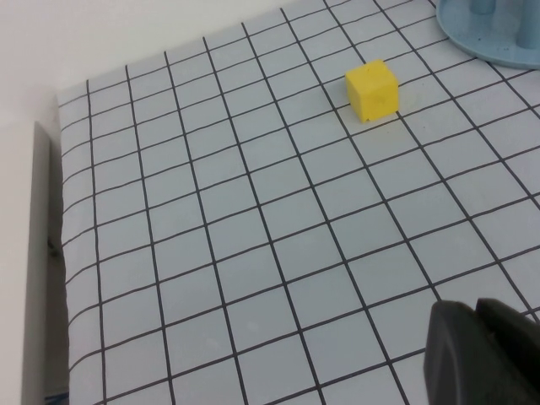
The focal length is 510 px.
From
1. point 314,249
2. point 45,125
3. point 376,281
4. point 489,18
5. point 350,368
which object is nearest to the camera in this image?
point 350,368

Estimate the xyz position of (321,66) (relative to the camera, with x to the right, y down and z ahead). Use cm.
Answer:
(5.1, -15.1, 54.5)

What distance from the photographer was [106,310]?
1.358 ft

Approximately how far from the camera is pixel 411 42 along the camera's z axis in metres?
0.53

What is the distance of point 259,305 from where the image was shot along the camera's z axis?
0.38 metres

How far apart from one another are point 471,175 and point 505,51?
148mm

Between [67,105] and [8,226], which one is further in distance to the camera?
[67,105]

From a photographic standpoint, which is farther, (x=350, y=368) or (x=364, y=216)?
(x=364, y=216)

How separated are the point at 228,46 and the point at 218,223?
10.33 inches

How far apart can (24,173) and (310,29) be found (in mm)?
369

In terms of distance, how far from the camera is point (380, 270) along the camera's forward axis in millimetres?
378

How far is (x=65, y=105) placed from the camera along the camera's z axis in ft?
2.01

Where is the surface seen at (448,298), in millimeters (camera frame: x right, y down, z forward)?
(120, 61, 353)

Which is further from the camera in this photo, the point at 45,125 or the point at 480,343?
the point at 45,125

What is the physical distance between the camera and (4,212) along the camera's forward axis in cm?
56.1

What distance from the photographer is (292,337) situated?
0.36 m

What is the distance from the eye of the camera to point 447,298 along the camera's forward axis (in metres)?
0.35

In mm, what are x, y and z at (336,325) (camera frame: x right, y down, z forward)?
(45, 82, 361)

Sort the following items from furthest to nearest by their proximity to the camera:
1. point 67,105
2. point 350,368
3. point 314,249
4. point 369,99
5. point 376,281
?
point 67,105, point 369,99, point 314,249, point 376,281, point 350,368

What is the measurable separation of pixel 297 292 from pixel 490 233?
0.15 m

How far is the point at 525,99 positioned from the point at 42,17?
0.50m

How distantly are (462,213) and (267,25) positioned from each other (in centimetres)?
35.0

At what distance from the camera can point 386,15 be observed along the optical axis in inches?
22.62
